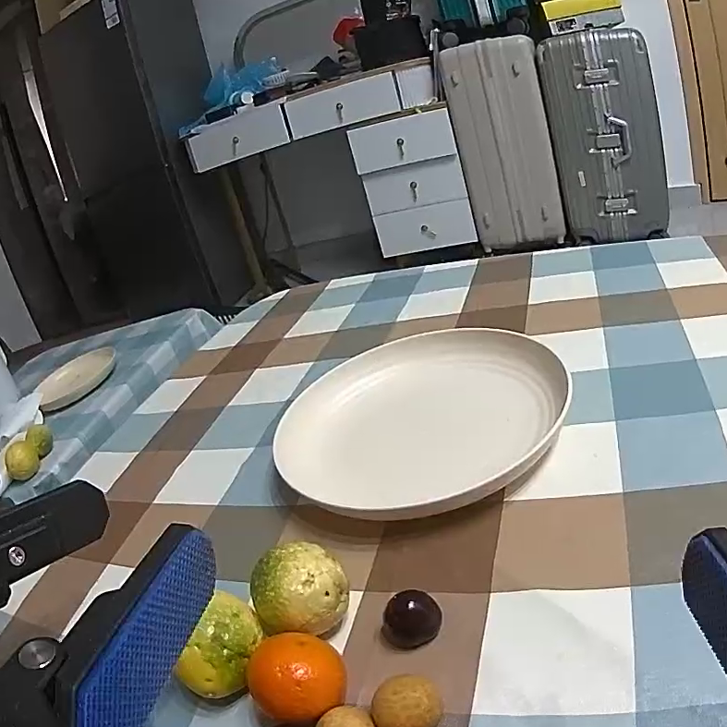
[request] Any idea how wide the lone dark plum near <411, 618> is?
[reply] 3 cm
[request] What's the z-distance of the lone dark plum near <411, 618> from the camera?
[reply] 23 cm
